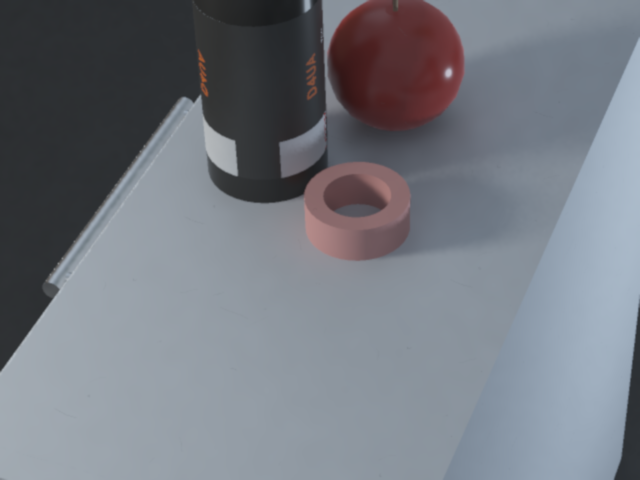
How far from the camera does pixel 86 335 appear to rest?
82.3cm

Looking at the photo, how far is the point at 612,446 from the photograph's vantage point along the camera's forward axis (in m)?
1.269

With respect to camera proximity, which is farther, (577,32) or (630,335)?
(630,335)

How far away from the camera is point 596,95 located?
944mm

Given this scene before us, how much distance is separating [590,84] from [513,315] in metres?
0.180

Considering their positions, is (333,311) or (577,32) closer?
(333,311)

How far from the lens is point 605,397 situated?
117.7 cm

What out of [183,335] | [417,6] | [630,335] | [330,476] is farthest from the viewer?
[630,335]

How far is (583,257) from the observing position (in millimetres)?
968

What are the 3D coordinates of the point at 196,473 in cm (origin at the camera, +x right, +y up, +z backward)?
(-5.1, -9.7, -75.9)

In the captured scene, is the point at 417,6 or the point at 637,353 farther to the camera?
the point at 637,353

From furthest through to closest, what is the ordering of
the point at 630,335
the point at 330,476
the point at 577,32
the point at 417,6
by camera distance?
the point at 630,335 → the point at 577,32 → the point at 417,6 → the point at 330,476

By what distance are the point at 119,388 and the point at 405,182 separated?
0.172 meters

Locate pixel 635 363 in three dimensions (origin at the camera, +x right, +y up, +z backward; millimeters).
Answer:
(243, -95, -1405)

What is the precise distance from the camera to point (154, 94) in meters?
1.685

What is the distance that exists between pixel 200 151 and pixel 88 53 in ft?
2.767

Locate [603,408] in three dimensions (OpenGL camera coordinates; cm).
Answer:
(18.3, -10.9, -117.9)

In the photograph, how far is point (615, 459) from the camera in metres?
1.303

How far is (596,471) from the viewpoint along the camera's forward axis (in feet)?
3.993

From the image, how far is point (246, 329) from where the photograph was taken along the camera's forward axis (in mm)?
822

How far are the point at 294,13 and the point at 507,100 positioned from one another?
0.543 feet

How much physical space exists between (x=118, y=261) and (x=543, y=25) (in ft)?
0.931

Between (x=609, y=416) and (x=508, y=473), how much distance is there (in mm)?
336
